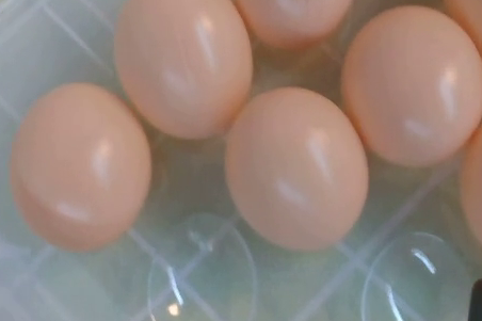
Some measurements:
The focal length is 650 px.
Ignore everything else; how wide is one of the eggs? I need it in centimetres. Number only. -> 4.1
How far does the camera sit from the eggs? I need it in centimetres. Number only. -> 17.8
